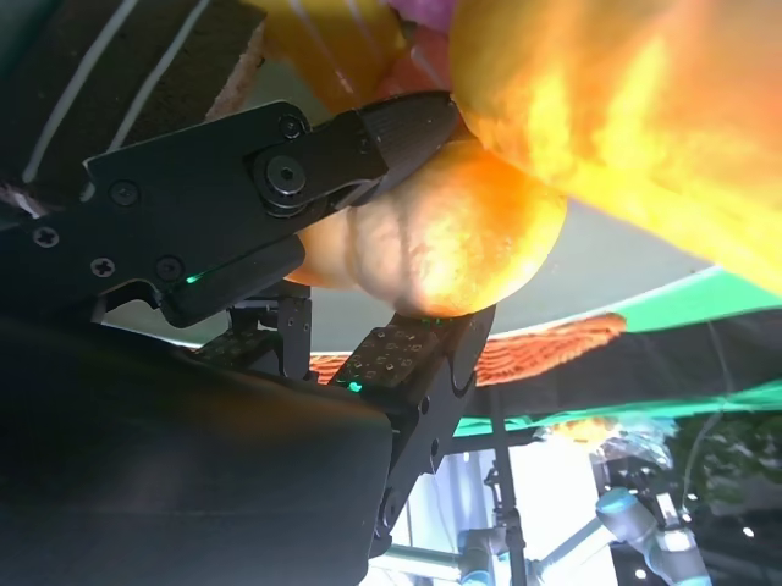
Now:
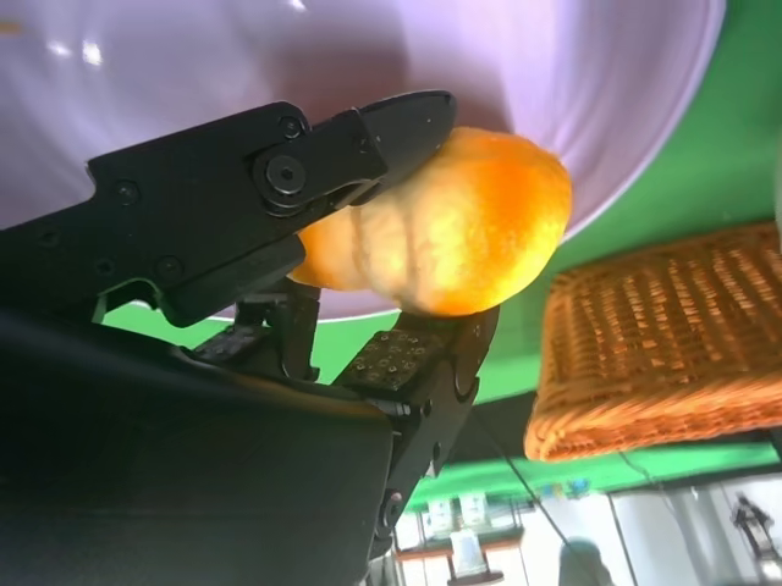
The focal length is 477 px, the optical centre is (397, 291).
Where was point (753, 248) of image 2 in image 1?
hidden
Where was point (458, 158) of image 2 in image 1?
moved
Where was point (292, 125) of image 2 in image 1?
on the gripper
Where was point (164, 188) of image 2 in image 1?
on the gripper
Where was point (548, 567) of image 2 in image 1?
hidden
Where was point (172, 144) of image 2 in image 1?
on the gripper
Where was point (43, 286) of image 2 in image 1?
on the gripper
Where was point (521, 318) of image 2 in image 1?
hidden
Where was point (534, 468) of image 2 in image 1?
hidden
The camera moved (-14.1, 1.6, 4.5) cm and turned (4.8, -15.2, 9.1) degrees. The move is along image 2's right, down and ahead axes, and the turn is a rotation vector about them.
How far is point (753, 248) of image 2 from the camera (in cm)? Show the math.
Same point in image 1: hidden, so can't triangulate
Depth ≈ 22.4 cm
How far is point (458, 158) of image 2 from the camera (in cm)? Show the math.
Same point in image 1: it moved, so can't triangulate
Depth ≈ 10.3 cm
